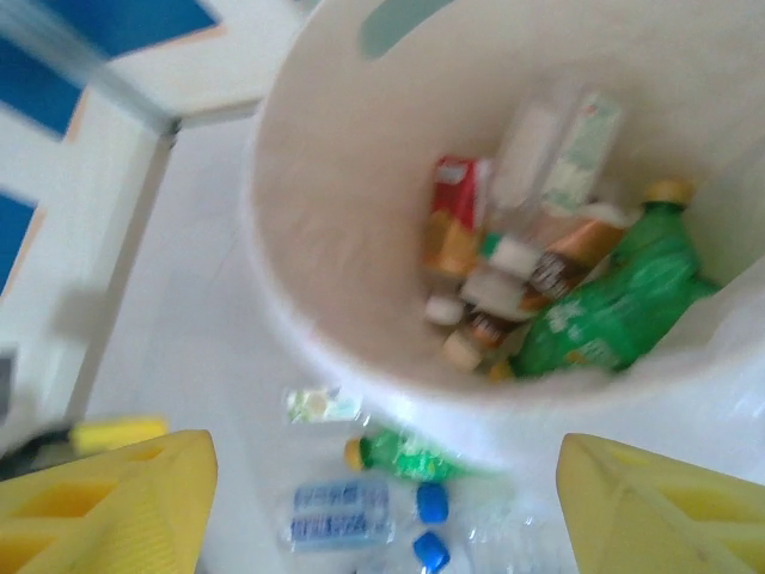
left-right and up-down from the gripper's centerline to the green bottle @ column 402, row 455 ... 2 centimeters to the right, then 23 centimeters down.
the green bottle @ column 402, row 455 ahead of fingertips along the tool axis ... 22 centimeters.
